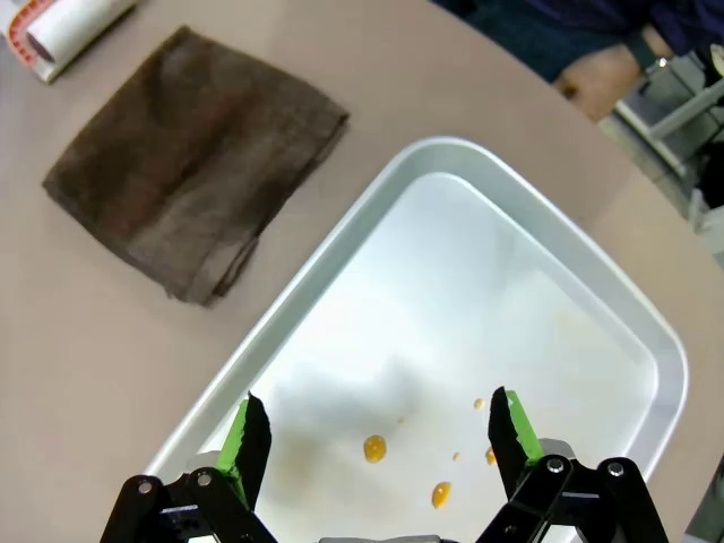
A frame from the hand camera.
Give the depth of the spot at pixel (x=381, y=102) relative to the camera.
286 mm from the camera.

Is the spot at pixel (x=304, y=232) at a shallower depth than the spot at pixel (x=220, y=380)? Return a boolean.
False

How far is the spot at pixel (x=453, y=456) from where the picture was taken?
It's 247 mm away.

Work out how far the spot at pixel (x=58, y=28) is from the camera's viewpoint.
Estimated at 212 mm.

